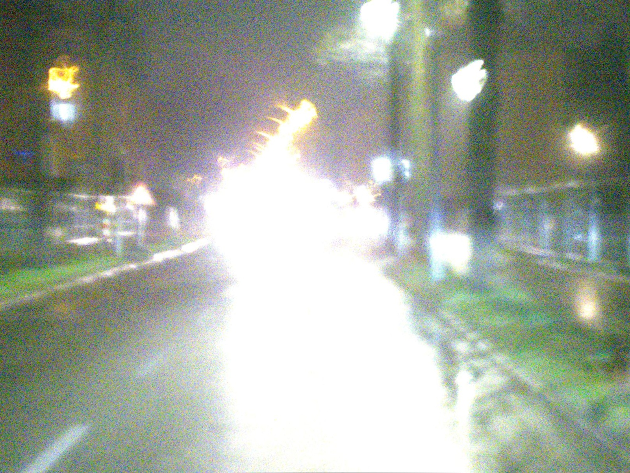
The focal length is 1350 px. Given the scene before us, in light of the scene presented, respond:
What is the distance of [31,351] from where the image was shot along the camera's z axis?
1510 centimetres

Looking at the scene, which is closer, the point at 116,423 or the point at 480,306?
the point at 116,423

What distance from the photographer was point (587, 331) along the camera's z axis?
1598 centimetres

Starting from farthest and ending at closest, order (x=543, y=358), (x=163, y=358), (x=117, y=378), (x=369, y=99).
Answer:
1. (x=369, y=99)
2. (x=163, y=358)
3. (x=543, y=358)
4. (x=117, y=378)

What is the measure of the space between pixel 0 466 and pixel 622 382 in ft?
15.4

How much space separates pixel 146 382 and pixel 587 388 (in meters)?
3.90

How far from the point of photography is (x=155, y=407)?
1054 centimetres

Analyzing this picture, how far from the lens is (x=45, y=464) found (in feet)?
27.1

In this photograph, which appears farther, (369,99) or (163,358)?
(369,99)

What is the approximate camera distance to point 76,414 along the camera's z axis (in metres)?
10.1

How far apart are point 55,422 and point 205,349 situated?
206 inches

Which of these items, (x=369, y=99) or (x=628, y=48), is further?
(x=369, y=99)

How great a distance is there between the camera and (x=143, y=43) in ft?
114

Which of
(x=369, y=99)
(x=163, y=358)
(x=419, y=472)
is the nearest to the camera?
(x=419, y=472)

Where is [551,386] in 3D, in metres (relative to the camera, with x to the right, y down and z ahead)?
(2.00, 1.27, 11.42)

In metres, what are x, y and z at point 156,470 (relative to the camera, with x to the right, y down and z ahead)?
(-0.95, 1.39, 8.09)

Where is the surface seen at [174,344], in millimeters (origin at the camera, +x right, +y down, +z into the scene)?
(-1633, 1248, 15734)

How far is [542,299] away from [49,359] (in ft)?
29.2

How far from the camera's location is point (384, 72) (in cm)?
5086

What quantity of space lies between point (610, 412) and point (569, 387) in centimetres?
187

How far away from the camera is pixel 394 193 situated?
51.0 meters

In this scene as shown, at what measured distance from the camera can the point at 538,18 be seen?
21.2 meters

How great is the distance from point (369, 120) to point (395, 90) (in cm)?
149
